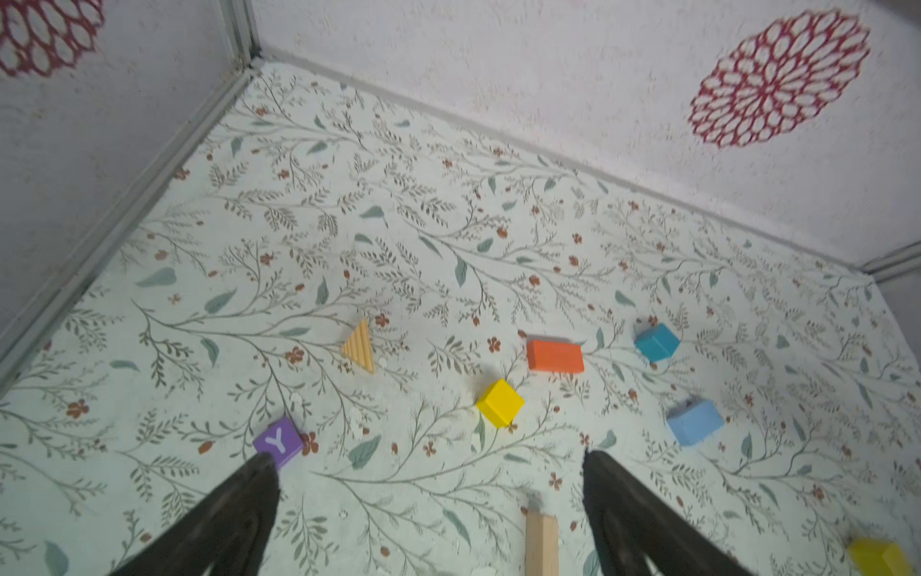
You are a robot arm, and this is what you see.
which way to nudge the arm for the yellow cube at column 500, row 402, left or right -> Pretty sure it's right.
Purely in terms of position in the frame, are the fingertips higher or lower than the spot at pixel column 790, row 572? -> In the frame, the fingertips appear higher than the spot at pixel column 790, row 572.
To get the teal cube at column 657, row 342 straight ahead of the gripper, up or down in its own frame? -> Go down.
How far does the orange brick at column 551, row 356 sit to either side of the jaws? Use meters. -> About 0.134 meters right, I think.
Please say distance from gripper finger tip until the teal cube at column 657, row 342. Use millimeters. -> Something like 394 millimeters.
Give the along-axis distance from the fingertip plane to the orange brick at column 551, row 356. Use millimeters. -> That'd be 224 millimeters.
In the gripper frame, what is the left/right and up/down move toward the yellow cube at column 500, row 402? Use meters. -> Move 0.066 meters right and 0.145 meters down.
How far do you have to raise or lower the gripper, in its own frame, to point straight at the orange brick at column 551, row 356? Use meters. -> Shift 0.140 meters down.
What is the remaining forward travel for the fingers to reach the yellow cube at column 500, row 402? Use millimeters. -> 167 millimeters ahead.
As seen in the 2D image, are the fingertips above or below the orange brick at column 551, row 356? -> The fingertips appear below the orange brick at column 551, row 356 in the 2D image.
